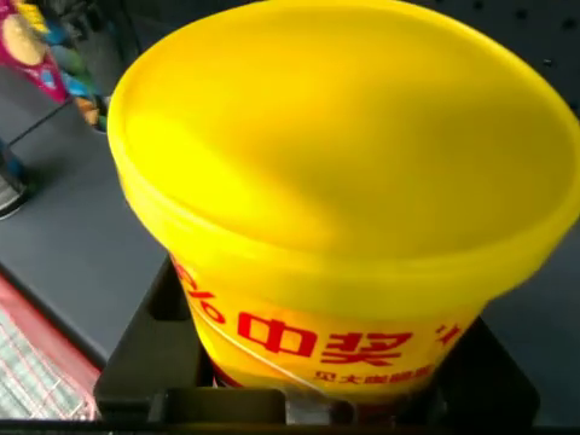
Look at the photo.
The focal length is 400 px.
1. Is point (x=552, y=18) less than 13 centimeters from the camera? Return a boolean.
false
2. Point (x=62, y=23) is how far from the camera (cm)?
30.3 centimeters
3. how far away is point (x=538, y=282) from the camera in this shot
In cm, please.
29.5 centimeters
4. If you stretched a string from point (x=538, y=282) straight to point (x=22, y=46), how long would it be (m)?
0.551 meters
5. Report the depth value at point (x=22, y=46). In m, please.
0.432 meters
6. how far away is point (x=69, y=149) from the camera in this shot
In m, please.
0.396 meters
